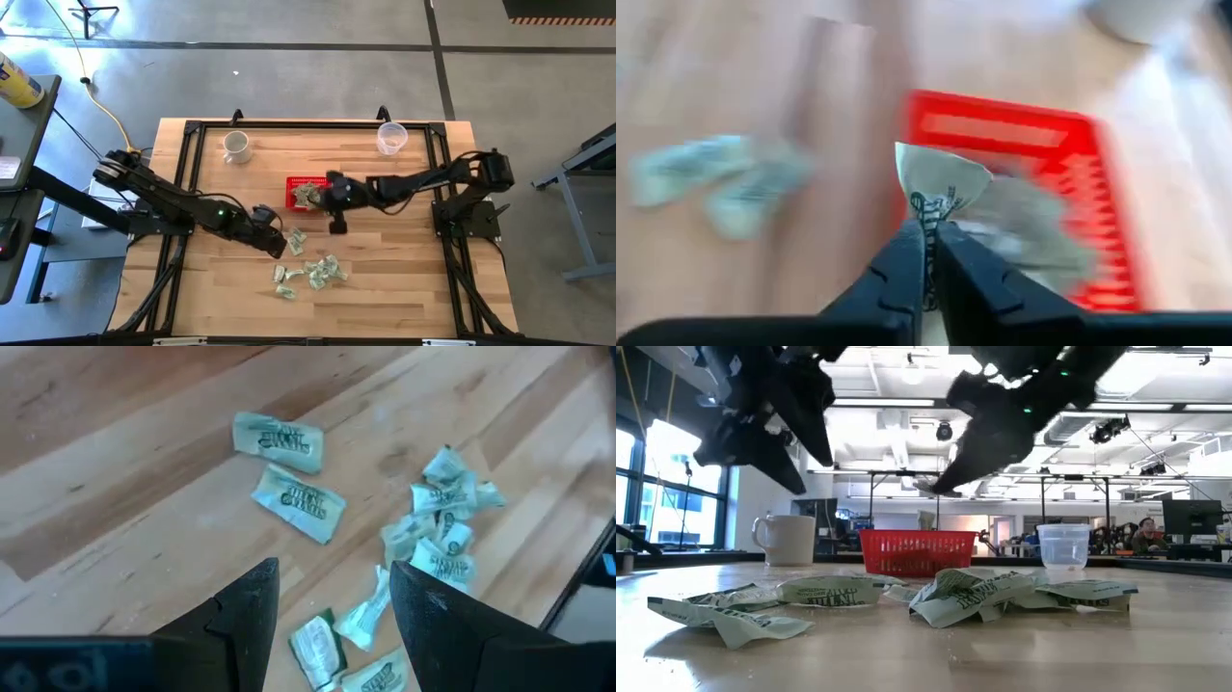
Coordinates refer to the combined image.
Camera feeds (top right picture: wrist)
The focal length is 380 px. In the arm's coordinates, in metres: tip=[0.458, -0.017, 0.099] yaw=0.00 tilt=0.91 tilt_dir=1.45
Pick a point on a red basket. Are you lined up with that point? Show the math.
Red basket: at (1078, 180)
Where the gripper would land if lowered vertically: (886, 307)
Error right in the picture ≈ 0.104 m
Error up in the picture ≈ 0.065 m
Picture right, in the arm's axes = (cos(yaw), sin(yaw)) = (cos(0.00), sin(0.00)) = (1.000, 0.000)
Picture up, in the arm's axes = (-sin(yaw), cos(yaw)) = (0.000, 1.000)
Move = error right · picture right + error up · picture up = 0.104 · (1.000, 0.000) + 0.065 · (0.000, 1.000) = (0.104, 0.065) m
Target = tip + move = (0.458, -0.017) + (0.104, 0.065) = (0.562, 0.048) m
Distance to move = √(0.104² + 0.065²) = 0.123 m
Lined up (within 0.02 m)? 0.123 ≥ 0.02, so no
